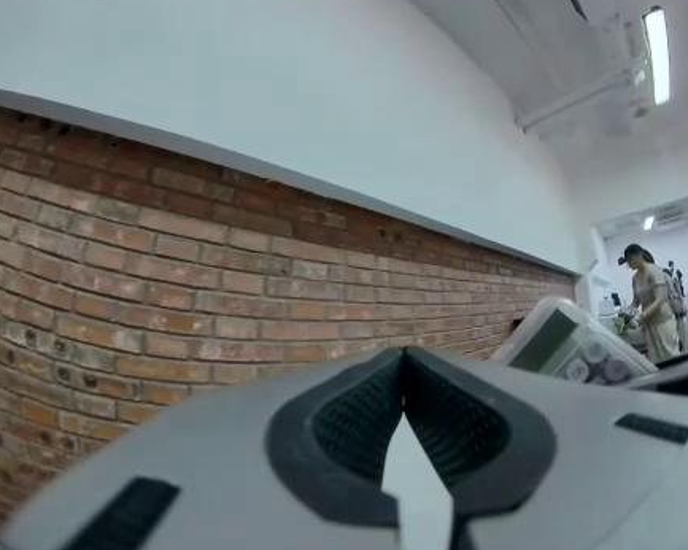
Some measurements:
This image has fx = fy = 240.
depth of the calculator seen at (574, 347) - 12.2 cm
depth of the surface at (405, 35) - 86.2 cm
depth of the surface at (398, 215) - 80.6 cm
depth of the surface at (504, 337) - 121.0 cm
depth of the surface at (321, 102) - 61.6 cm
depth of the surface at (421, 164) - 80.5 cm
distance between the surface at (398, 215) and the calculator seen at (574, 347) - 73.6 cm
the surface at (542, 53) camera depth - 101.9 cm
